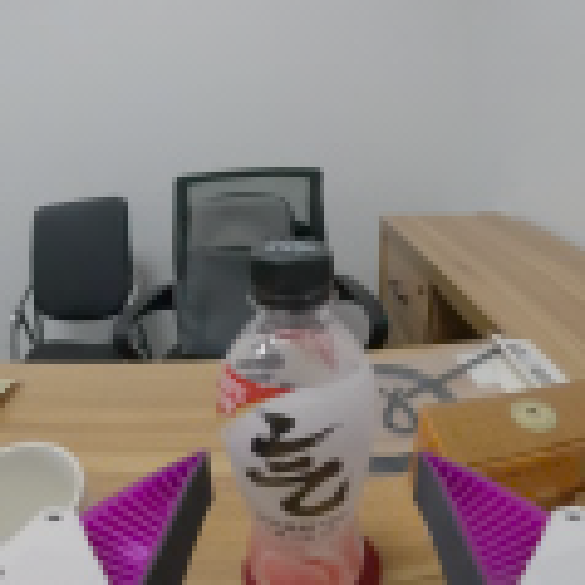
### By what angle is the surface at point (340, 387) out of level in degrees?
56

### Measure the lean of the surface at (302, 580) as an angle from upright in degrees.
7

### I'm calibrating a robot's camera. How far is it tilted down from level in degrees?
21

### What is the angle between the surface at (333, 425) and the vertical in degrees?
14

